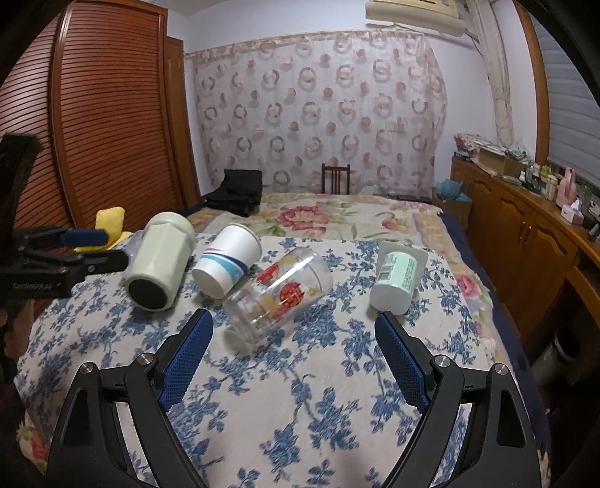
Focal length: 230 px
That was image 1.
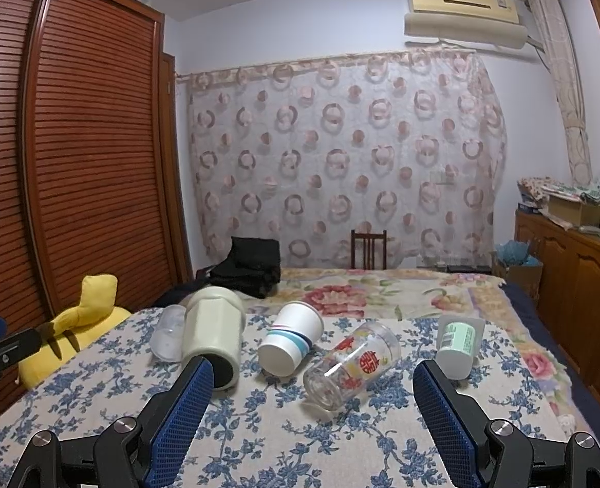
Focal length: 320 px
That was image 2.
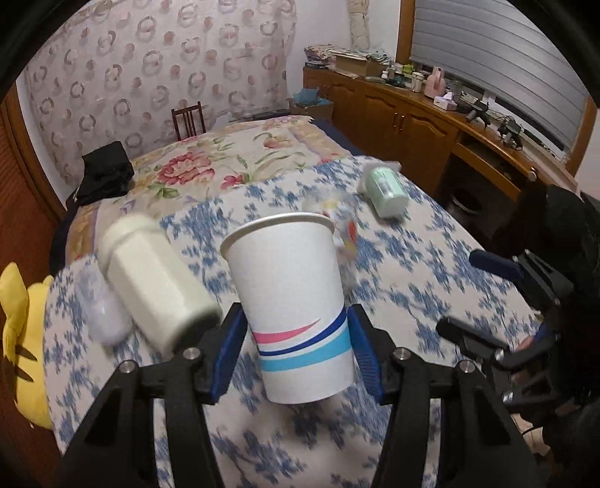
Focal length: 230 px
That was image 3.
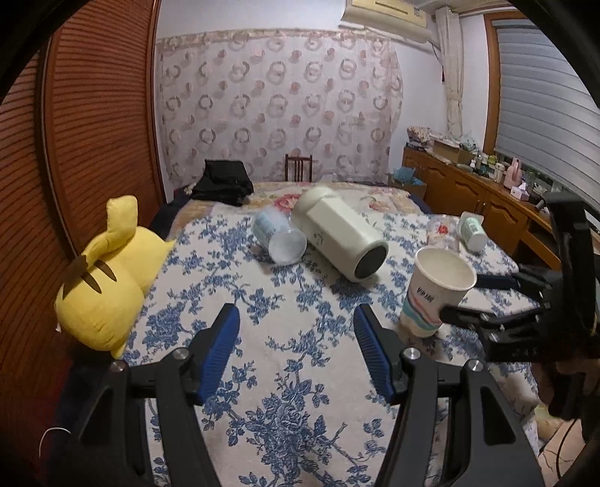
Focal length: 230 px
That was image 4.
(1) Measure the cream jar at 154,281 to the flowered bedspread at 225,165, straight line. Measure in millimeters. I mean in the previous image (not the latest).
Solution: 849 mm
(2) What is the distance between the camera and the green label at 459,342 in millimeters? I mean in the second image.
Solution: 315 mm
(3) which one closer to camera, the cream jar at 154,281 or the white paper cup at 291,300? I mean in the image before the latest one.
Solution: the white paper cup
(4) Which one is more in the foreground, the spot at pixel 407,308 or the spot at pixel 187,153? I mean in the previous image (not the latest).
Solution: the spot at pixel 407,308
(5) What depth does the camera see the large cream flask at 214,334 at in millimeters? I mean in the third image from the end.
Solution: 340 mm
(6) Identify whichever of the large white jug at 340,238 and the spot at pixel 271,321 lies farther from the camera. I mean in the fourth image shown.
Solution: the large white jug at 340,238
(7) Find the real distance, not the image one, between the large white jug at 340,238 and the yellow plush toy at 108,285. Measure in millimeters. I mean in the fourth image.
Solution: 508 mm
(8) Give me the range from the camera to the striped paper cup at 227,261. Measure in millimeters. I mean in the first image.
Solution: 265 mm
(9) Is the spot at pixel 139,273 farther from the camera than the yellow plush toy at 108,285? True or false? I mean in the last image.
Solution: true
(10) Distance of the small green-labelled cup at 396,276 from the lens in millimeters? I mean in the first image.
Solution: 221 mm
